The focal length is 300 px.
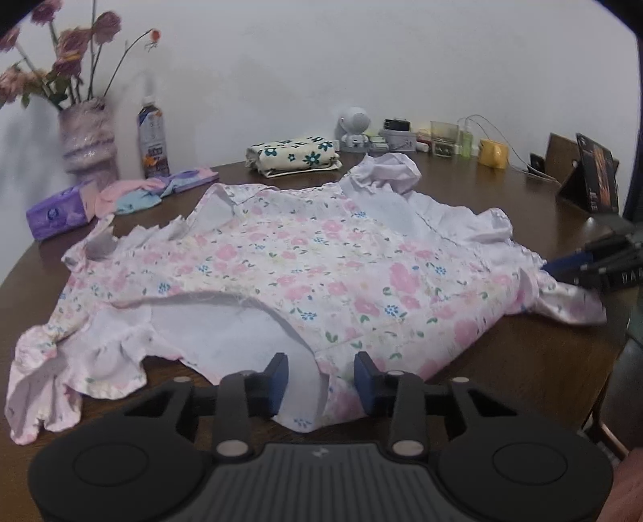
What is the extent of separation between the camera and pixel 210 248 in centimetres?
29.1

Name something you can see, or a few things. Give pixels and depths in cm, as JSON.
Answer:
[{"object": "pink floral cotton dress", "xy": [306, 277], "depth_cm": 23.1}, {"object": "brown wooden table", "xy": [535, 361], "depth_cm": 16.7}]

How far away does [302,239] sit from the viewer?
0.301 metres

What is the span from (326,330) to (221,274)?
120mm

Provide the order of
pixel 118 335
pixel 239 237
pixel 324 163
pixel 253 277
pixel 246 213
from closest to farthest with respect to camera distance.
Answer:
pixel 118 335, pixel 253 277, pixel 239 237, pixel 246 213, pixel 324 163

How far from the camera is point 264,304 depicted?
204 millimetres

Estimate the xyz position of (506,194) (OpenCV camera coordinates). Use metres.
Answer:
(0.371, -0.193, 0.494)

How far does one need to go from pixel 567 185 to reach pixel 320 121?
2.203 feet

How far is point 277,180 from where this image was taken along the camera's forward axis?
51.6 centimetres

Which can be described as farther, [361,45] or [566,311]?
[361,45]

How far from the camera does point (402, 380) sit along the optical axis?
97 millimetres

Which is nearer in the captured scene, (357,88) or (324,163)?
(324,163)

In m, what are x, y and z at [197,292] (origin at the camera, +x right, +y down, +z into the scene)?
(-0.092, 0.001, 0.211)

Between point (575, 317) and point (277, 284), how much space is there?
0.850ft

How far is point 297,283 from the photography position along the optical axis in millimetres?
225

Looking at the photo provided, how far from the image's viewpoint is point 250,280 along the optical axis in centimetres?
23.9

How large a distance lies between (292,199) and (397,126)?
2.089ft

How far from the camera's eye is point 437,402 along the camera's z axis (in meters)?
0.089
